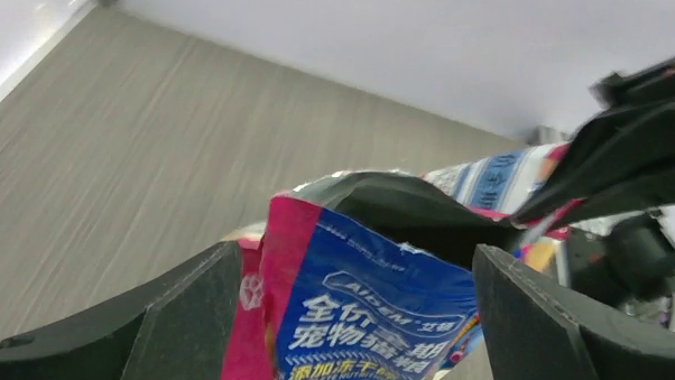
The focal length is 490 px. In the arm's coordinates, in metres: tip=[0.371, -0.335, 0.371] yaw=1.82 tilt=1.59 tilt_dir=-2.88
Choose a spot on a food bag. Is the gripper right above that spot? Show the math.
Food bag: at (354, 327)
Going straight down, the gripper lands: below the image
Error right in the image ≈ 0.024 m
Error up in the image ≈ 0.023 m
Image right, in the arm's axes = (cos(yaw), sin(yaw)) = (cos(1.82), sin(1.82)) = (-0.247, 0.969)
Image up, in the arm's axes = (-sin(yaw), cos(yaw)) = (-0.969, -0.247)
Move = error right × image right + error up × image up = 0.024 × (-0.247, 0.969) + 0.023 × (-0.969, -0.247) = (-0.028, 0.018) m
Goal = tip + move = (0.371, -0.335) + (-0.028, 0.018) = (0.343, -0.317) m
Length of the move = √((-0.028)² + 0.018²) = 0.033 m
Lined up (within 0.02 m)? 0.033 ≥ 0.02, so no
